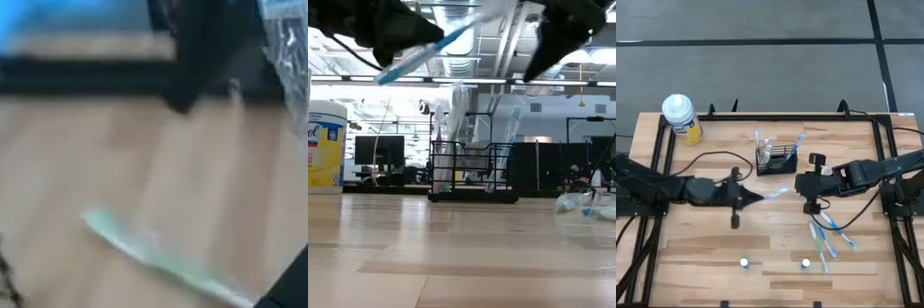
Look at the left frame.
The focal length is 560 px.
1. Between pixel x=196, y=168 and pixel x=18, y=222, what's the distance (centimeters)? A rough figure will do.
15
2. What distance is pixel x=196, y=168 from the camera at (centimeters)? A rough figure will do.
50
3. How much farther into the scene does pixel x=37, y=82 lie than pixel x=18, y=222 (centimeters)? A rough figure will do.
19
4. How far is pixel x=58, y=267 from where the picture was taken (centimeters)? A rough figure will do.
43
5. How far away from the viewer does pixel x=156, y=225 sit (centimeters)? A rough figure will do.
45
